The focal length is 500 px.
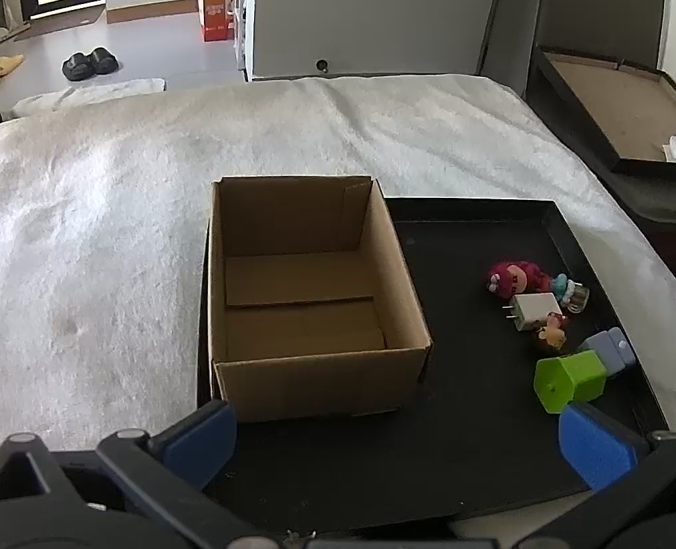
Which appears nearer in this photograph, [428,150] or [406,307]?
[406,307]

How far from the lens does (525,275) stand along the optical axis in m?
0.472

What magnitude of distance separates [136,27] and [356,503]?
2.674 meters

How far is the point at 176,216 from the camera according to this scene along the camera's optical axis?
1.798 ft

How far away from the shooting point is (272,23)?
5.051 ft

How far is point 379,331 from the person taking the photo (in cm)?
43.5

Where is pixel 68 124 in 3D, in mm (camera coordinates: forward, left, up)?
(702, 448, 243)

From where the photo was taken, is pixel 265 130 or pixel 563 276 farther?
pixel 265 130

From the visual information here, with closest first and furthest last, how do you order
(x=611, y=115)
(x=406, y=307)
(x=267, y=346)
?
(x=406, y=307) < (x=267, y=346) < (x=611, y=115)

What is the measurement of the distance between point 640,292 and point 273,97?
2.017 ft

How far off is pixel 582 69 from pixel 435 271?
681mm

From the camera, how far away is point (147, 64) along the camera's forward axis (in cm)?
191.4

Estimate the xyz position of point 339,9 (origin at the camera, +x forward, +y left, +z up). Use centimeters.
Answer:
(155.1, 1.7, 92.0)

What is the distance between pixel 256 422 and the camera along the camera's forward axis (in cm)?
36.8

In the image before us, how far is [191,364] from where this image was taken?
0.406 m

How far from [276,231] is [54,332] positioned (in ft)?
0.783

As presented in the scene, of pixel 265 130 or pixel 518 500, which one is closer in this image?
pixel 518 500

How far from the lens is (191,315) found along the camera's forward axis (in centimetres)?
44.4

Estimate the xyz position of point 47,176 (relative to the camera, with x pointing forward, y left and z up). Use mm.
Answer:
(608, 416, 138)

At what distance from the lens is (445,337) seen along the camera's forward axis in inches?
17.55

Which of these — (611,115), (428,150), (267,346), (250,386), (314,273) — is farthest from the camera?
(611,115)

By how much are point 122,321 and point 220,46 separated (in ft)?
6.507

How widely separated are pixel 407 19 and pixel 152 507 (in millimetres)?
1847
